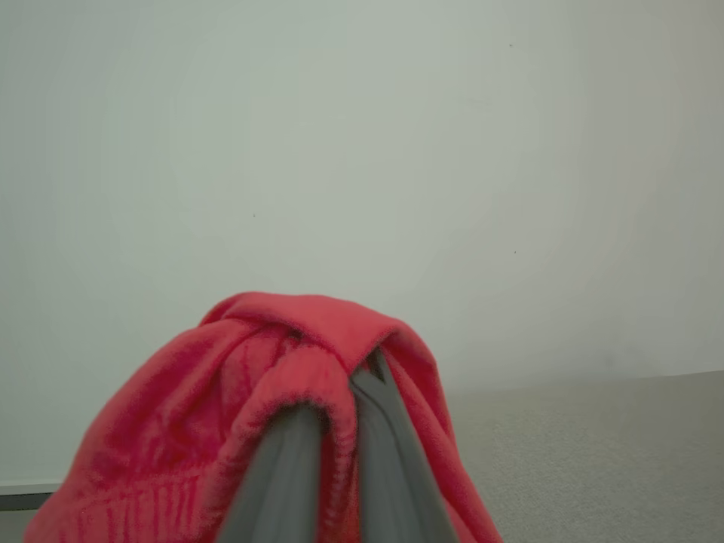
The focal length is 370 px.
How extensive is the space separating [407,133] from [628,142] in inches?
19.81

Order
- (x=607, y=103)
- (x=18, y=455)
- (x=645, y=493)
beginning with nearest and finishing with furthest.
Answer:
(x=645, y=493)
(x=18, y=455)
(x=607, y=103)

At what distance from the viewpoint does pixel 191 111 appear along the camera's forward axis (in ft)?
2.025

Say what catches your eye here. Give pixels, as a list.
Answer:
- red cloth (227, 422)

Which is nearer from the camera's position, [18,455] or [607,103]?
[18,455]

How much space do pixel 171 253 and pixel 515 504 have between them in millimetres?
630

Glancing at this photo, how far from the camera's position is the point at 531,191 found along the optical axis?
31.05 inches

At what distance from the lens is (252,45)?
623 millimetres

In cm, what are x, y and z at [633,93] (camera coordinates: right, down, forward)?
(56.7, -37.4, 80.1)

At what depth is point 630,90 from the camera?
79.9 cm

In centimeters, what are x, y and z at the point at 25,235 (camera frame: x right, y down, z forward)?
(-56.3, -6.2, 58.1)

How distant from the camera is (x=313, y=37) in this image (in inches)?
25.34

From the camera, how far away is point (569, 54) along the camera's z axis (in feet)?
2.476

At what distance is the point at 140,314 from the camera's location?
64.7 centimetres

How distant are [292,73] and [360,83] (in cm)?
12.0

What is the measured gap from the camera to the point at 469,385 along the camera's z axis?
33.03 inches

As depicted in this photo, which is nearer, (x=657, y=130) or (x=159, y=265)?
(x=159, y=265)

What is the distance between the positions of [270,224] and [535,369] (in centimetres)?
69.6
